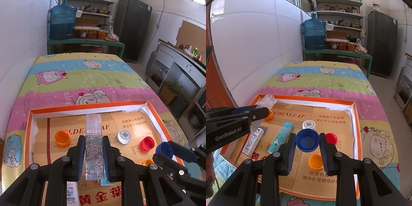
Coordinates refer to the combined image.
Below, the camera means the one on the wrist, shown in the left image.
[request] Looking at this photo, what's the depth of the orange cap seen at (62, 138), in centimetres? Digits only.
[reply] 18.0
[request] how far between the orange-rimmed tray seen at (89, 106) and the orange cap seen at (62, 138)
(Unit: centimetres) Digits only.
[reply] 9.1
[request] the camera and the orange-rimmed tray seen at (89, 106) more than 35 centimetres apart?
[reply] No
[request] how far away is the blue cap seen at (163, 147) from the camera in this shot
(Unit: centimetres) Digits only.
[reply] 11.8
[request] Distance from camera: which is greater, the spot at pixel (103, 200) or the spot at pixel (37, 36)?
[reply] spot at pixel (37, 36)
[request] i need the depth for the spot at pixel (119, 59)
(Unit: centimetres) Digits only.
[reply] 60.6
[request] Tell me whether the spot at pixel (28, 36) is closer to the camera than the spot at pixel (63, 172).
[reply] No
[request] How much distance separates the camera from the spot at pixel (39, 172), in centimetres? Digits only.
[reply] 5.6
